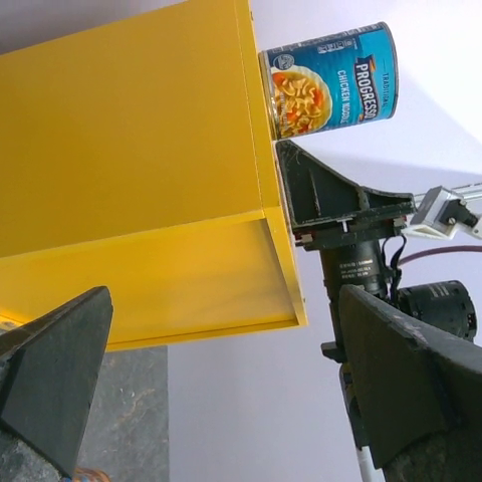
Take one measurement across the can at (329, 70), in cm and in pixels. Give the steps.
Physical size ≈ 7.9 cm
Opposite edges: (323, 37), (341, 127)
Apparent size = √((341 - 323)² + (127 - 37)²) = 92 px
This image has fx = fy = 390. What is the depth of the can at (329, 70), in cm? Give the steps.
Depth = focal length · physical size / apparent size = 390 · 7.9 / 92 = 33.5 cm
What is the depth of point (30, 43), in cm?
50.2
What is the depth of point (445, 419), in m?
0.074
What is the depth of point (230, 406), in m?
0.910
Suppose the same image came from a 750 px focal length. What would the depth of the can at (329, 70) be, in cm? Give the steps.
Depth = focal length · physical size / apparent size = 750 · 7.9 / 92 = 64.4 cm
